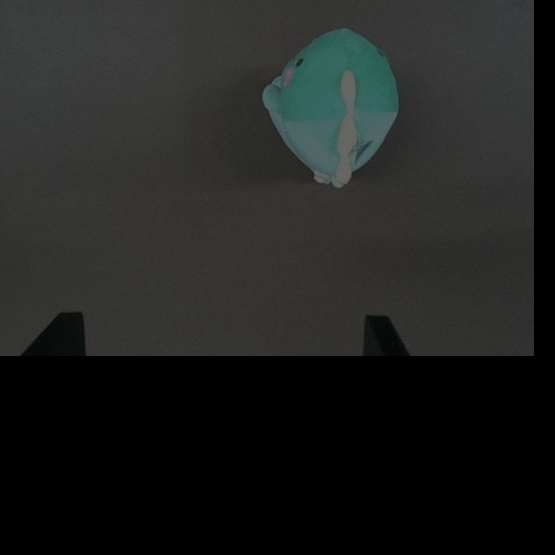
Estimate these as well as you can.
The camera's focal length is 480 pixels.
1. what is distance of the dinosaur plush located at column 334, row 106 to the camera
0.397 m
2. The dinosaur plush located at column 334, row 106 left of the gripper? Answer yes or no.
no
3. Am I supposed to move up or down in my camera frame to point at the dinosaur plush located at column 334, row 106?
up
